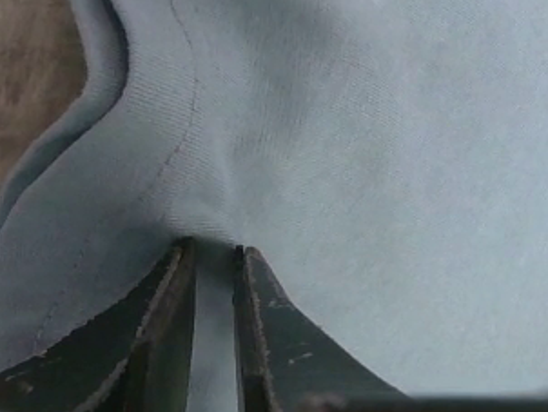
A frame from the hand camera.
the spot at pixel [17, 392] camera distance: 73 mm
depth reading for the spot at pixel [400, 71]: 164 mm
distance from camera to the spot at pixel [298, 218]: 164 mm
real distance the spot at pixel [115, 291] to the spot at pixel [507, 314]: 121 mm
